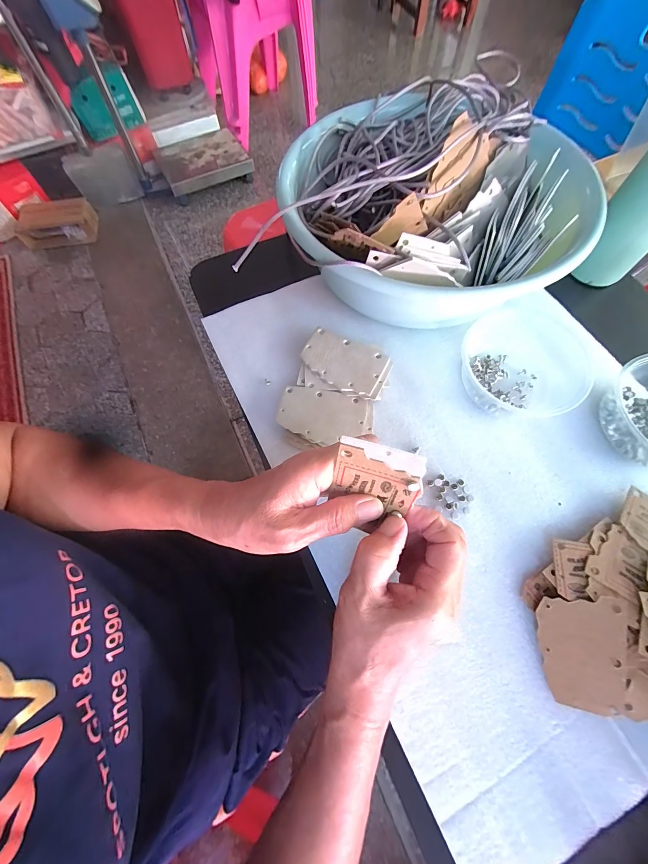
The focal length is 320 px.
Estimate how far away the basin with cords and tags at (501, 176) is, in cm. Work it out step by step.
Edges: (277, 203), (606, 203)
Real size ≈ 35.0 cm
Apparent size = 606 − 277 = 329 px
Distance from the camera = focal length × real size ÷ apparent size = 320 × 35.0 ÷ 329 = 34.0 cm
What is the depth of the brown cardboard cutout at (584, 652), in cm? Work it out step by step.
Edges: (603, 597), (603, 716)
Real size ≈ 8.8 cm
Apparent size = 716 − 597 = 119 px
Distance from the camera = focal length × real size ÷ apparent size = 320 × 8.8 ÷ 119 = 23.7 cm
